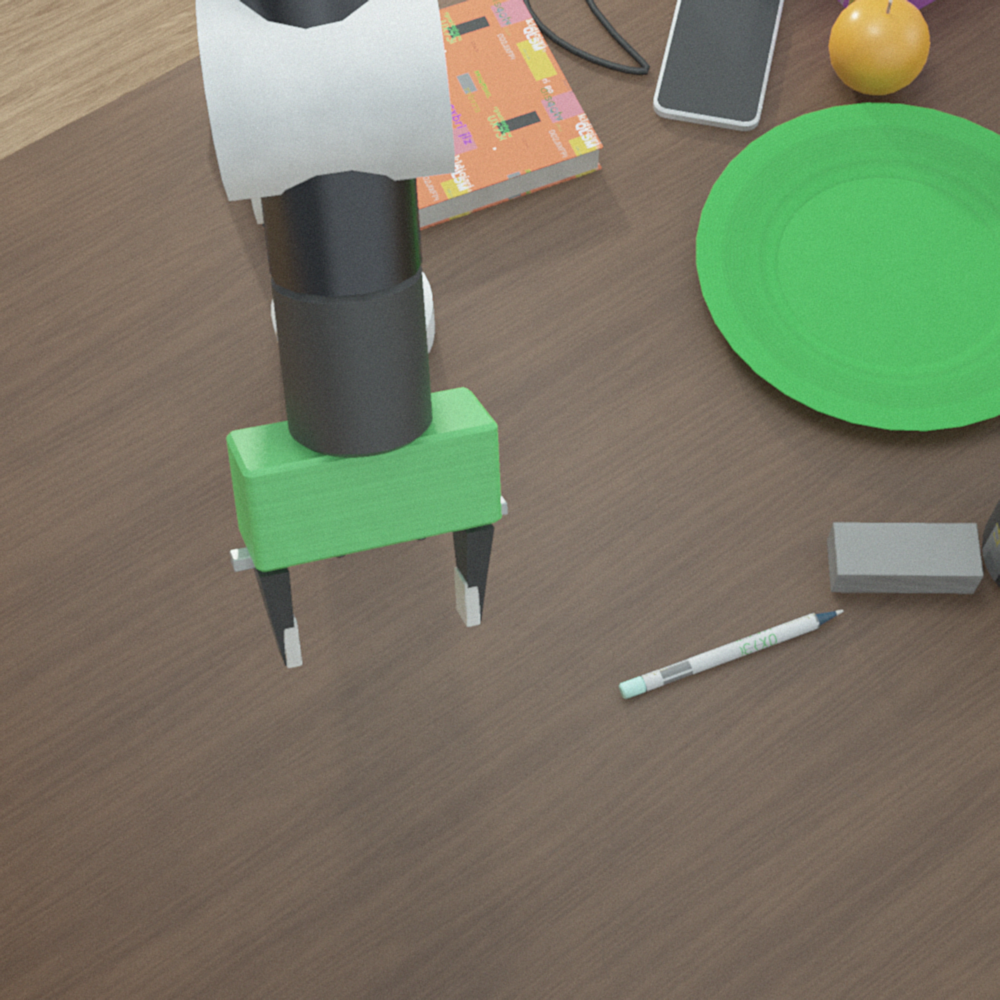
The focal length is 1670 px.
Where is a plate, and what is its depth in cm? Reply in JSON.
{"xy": [863, 264], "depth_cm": 106.1}
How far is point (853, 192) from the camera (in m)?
1.087
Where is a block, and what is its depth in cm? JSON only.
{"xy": [904, 557], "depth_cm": 94.5}
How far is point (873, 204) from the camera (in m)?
1.082
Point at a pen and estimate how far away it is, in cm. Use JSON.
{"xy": [724, 653], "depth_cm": 93.7}
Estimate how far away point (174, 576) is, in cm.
97.3
